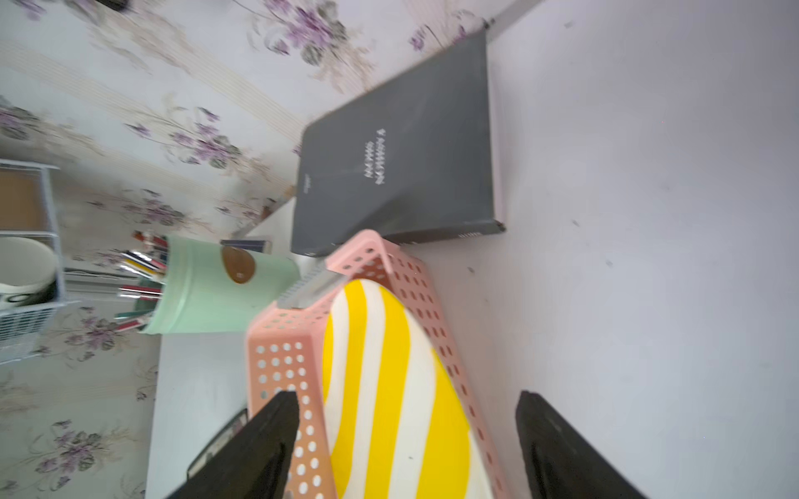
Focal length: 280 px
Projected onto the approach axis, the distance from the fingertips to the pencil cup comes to 21.2 cm.
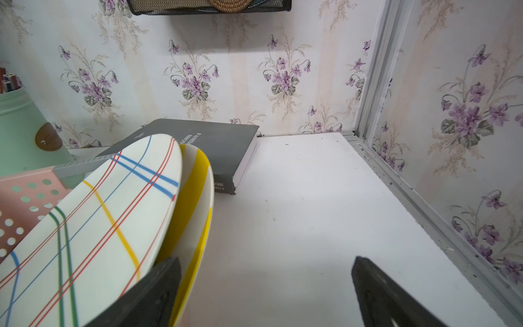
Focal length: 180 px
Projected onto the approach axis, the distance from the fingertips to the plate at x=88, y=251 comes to 3.5 cm.
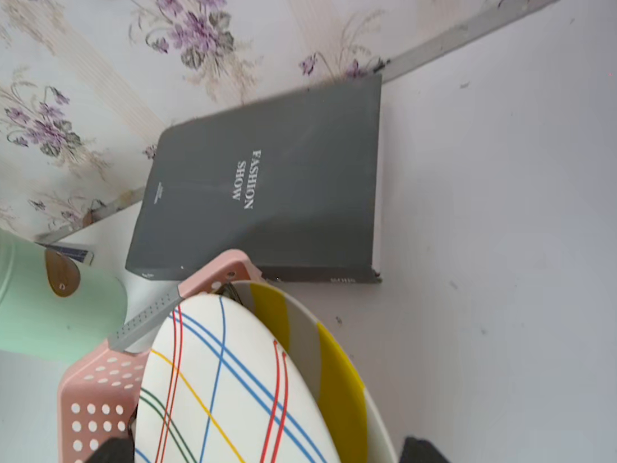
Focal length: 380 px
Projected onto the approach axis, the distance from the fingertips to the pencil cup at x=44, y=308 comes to 24.1 cm.
